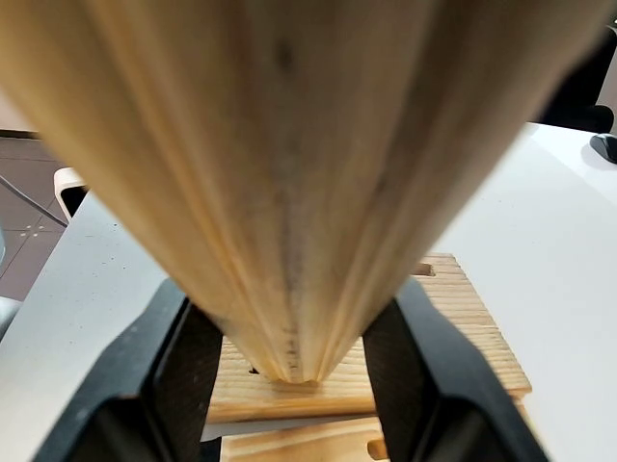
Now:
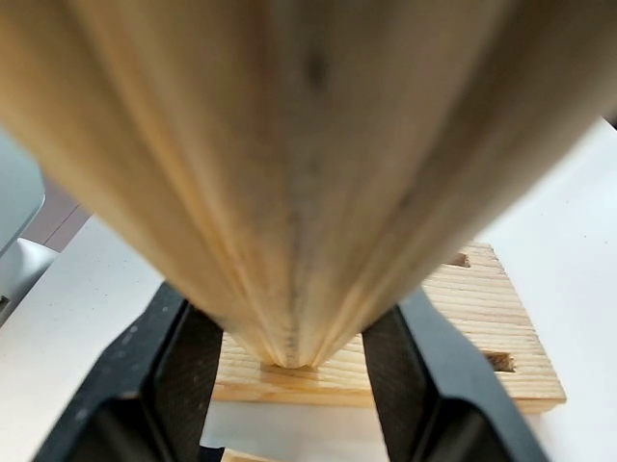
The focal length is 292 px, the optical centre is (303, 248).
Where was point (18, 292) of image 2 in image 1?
out of view
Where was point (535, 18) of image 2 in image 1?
on the gripper
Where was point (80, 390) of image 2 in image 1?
on the gripper
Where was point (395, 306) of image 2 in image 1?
on the gripper
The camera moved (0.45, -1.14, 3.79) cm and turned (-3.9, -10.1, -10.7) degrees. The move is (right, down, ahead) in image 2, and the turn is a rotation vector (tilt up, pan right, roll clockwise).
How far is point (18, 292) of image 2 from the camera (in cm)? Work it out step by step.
In image 1: out of view, so can't triangulate
Depth by eye ≈ 18.9 cm
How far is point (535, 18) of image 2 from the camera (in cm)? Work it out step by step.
In image 1: it moves with the camera, so can't triangulate
Depth by eye ≈ 2.8 cm
